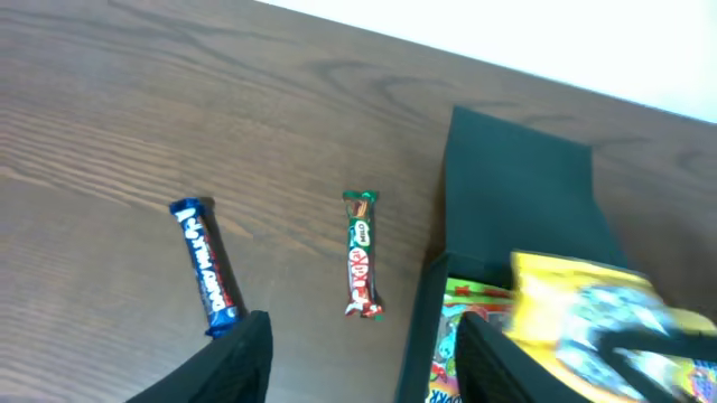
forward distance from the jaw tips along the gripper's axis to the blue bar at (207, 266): 21.1 cm
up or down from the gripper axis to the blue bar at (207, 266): Down
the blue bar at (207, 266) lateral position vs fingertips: Left 14.6 cm
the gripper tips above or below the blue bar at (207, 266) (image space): Below
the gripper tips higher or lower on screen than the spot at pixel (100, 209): Lower
